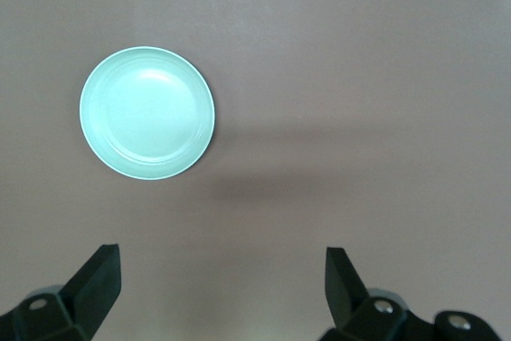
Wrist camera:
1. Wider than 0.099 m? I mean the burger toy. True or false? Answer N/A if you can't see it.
N/A
2. Where in the image can you see a green plate? Answer N/A if you can't see it.
(147, 112)
